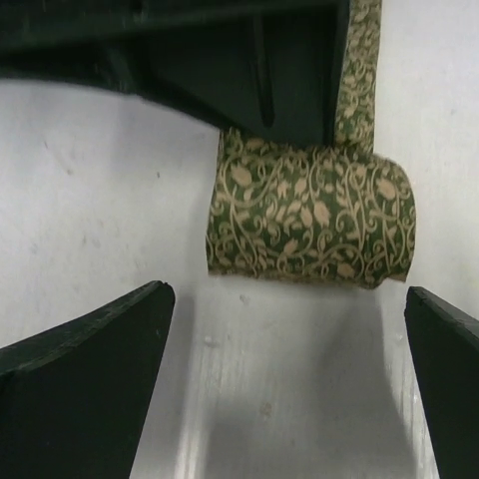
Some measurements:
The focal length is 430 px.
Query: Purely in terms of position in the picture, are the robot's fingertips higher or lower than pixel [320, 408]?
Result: higher
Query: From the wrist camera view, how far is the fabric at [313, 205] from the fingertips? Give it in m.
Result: 0.034
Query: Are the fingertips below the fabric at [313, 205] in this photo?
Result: yes
